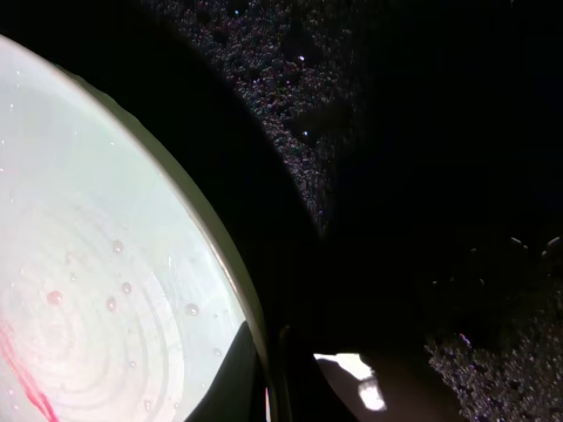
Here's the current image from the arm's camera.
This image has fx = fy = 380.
The point at (116,212): less than 8 cm from camera?
Nope

Which is nearer to us in this shot, the point at (245,389) or the point at (46,99)?
The point at (245,389)

Give me the depth of the point at (151,301). Give it in centimeters.
10.9 cm

What's the distance between the point at (76,167) and the point at (116,212), in centimeters?
1.7 cm

Estimate the distance between the camera and the point at (36,177). Give it in centimeters.
10.9 cm

From this vantage point, how far off is the point at (6,229), in centimeters?
12.1 cm

